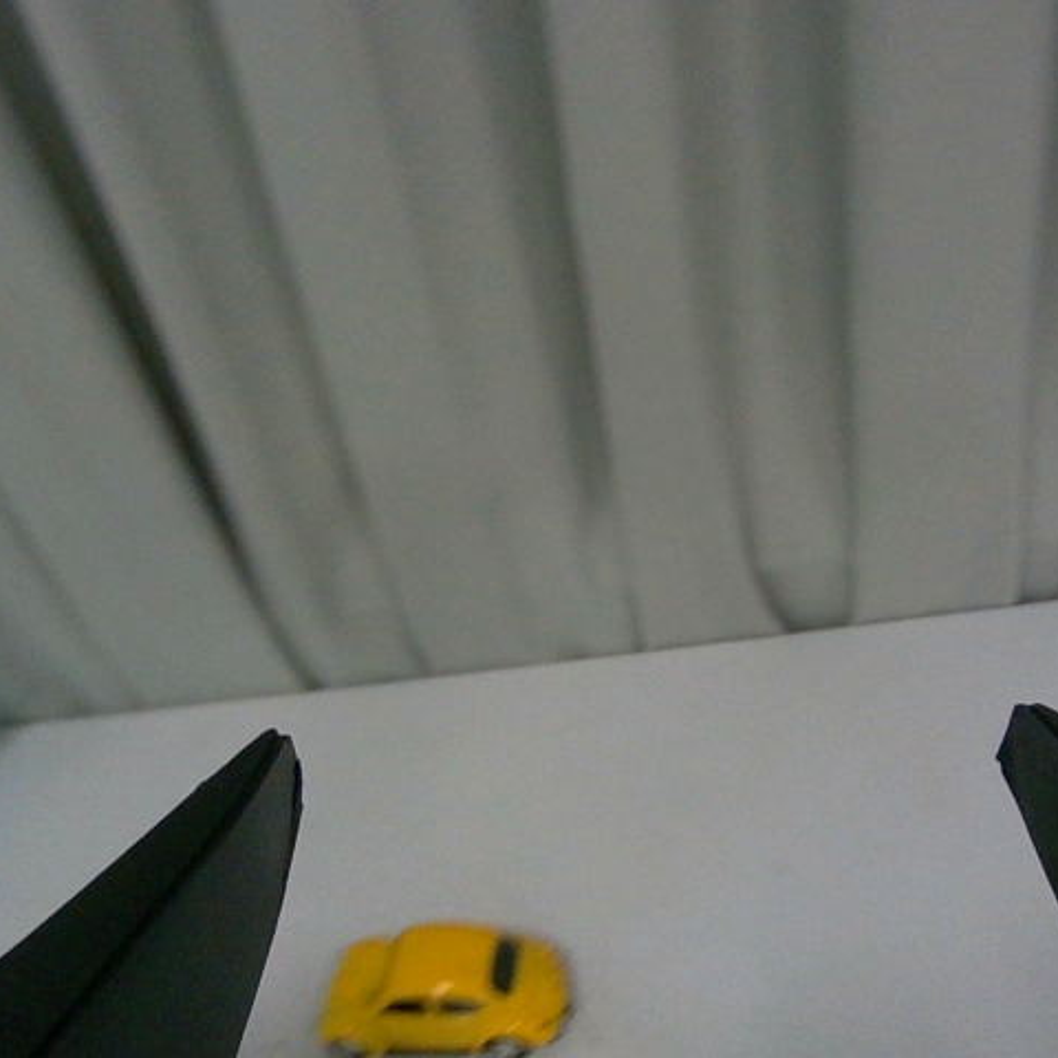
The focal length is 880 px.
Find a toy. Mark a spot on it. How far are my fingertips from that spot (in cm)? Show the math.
Where the fingertips would meet: at (612, 736), depth: about 10.0 cm
Toy: at (448, 988), depth: about 35.5 cm
Forward = object depth - fingertip depth = 35.5 - 10.0 = 25.5 cm
Right of the fingertips: about -4.6 cm
Down from the fingertips: about 16.0 cm
Total distance = sqrt(forward^2 + right^2 + down^2) = sqrt(25.5^2 + (-4.6)^2 + 16.0^2) = 30.5 cm
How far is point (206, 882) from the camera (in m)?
0.081
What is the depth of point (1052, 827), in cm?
8.9
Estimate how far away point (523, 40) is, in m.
0.376
